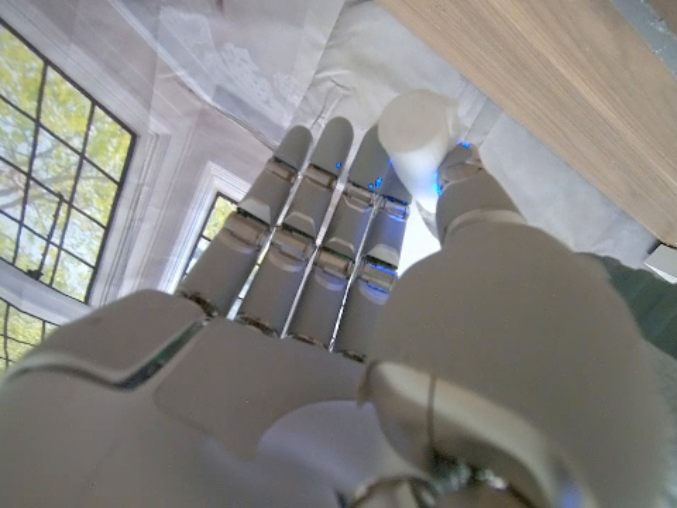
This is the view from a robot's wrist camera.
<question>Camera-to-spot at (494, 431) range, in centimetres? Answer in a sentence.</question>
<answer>Its depth is about 4.3 cm.</answer>
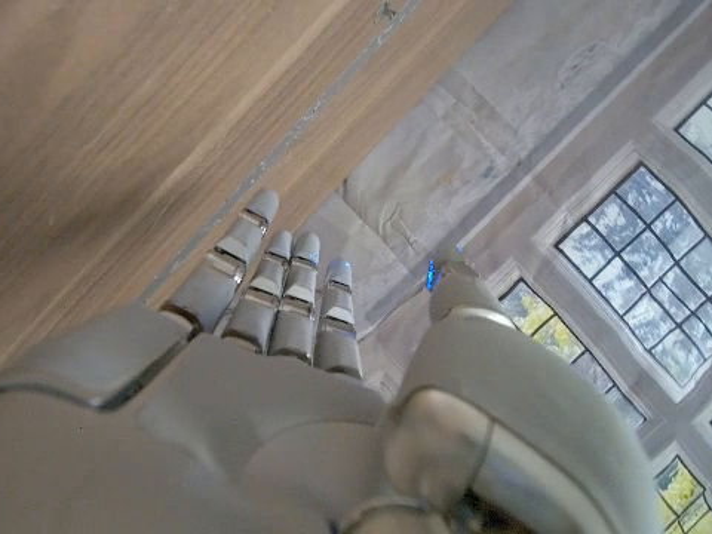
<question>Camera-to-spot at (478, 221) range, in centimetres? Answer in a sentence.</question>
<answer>Its depth is about 54.5 cm.</answer>
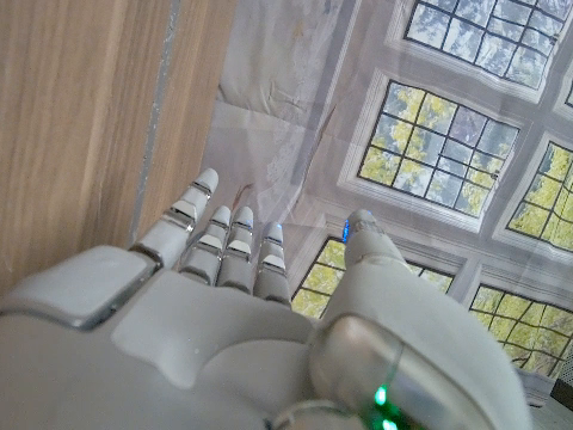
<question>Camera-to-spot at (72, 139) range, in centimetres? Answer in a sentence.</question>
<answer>Its depth is about 13.2 cm.</answer>
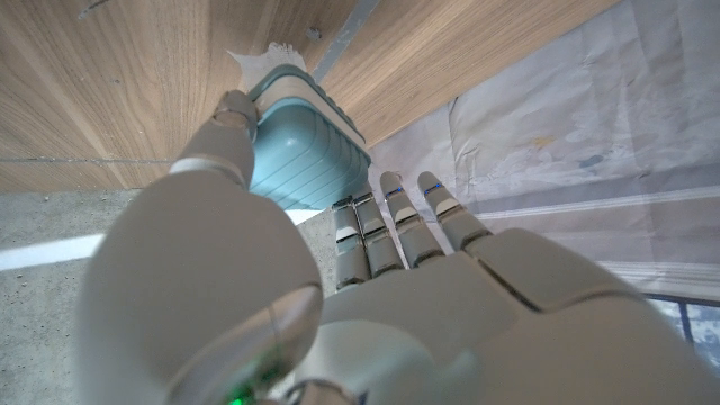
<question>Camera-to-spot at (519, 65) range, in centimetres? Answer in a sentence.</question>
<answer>Its depth is about 36.5 cm.</answer>
